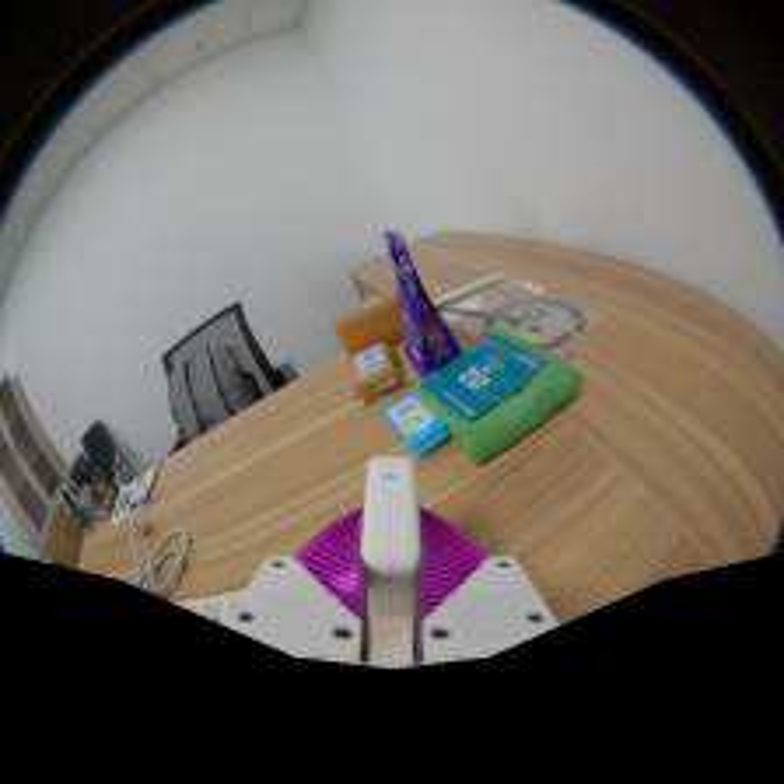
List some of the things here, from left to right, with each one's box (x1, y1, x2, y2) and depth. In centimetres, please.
black mesh chair: [161, 301, 298, 452]; 98.3 cm
gray backpack: [168, 343, 262, 448]; 87.6 cm
orange box: [332, 294, 406, 354]; 48.0 cm
brown snack packet: [350, 343, 406, 402]; 41.9 cm
purple snack bag: [385, 231, 462, 378]; 37.3 cm
blue packet: [385, 396, 448, 455]; 33.5 cm
green cloth: [413, 329, 581, 466]; 28.1 cm
teal packet: [424, 336, 546, 420]; 32.1 cm
clear plastic bag: [434, 273, 602, 350]; 45.1 cm

